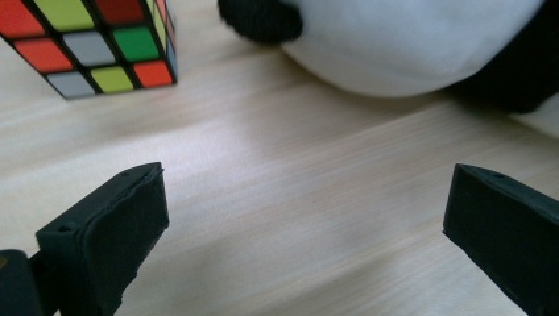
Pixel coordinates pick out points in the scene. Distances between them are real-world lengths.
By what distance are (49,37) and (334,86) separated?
0.412ft

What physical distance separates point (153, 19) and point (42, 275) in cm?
10.0

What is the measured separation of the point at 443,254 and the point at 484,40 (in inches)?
3.19

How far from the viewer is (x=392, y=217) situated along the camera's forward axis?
0.401ft

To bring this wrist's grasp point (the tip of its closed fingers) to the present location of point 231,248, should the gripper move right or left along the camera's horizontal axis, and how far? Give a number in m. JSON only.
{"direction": "left", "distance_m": 0.029}

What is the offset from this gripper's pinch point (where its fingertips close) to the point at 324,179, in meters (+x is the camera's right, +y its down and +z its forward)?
(0.011, 0.002, 0.015)

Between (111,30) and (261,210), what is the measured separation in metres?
0.094

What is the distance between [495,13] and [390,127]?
2.67 inches

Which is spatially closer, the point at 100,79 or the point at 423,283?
the point at 423,283

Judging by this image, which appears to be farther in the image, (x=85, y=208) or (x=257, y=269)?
(x=257, y=269)

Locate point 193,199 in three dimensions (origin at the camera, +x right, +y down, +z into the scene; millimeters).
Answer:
(-37, 18, 122)

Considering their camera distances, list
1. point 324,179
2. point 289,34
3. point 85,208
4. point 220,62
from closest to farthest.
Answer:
point 85,208
point 289,34
point 324,179
point 220,62

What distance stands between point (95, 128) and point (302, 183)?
0.101 meters

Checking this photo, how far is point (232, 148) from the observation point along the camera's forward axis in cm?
13.4

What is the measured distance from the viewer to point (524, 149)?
0.139 meters

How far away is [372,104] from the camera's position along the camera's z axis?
0.484 feet

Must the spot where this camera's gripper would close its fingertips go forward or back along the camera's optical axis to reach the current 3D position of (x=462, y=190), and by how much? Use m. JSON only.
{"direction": "back", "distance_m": 0.035}

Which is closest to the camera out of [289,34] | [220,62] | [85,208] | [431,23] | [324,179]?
[85,208]

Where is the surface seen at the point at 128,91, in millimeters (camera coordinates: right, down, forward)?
(-77, -34, 145)

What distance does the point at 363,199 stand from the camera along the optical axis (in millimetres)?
125

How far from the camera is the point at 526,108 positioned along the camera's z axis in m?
0.110

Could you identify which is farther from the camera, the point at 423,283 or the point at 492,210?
the point at 423,283

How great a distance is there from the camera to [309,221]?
0.394 ft

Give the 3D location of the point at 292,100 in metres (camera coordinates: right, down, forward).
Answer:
(0.006, -0.029, 0.147)

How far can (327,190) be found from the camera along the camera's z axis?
0.415ft

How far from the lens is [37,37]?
109 mm

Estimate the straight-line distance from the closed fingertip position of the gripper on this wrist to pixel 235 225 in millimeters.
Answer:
35
